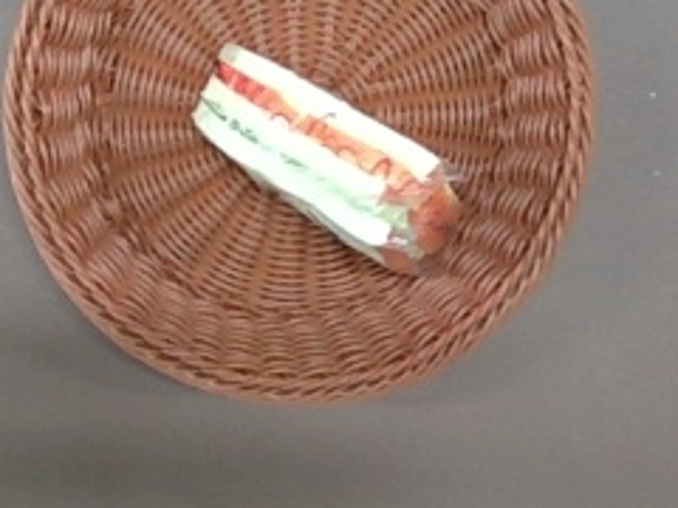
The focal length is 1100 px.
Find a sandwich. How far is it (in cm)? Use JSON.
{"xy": [326, 156], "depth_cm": 51.7}
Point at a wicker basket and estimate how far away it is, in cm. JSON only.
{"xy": [100, 7], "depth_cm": 56.3}
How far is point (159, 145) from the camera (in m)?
0.590
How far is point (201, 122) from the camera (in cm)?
56.0
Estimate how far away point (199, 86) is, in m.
0.585
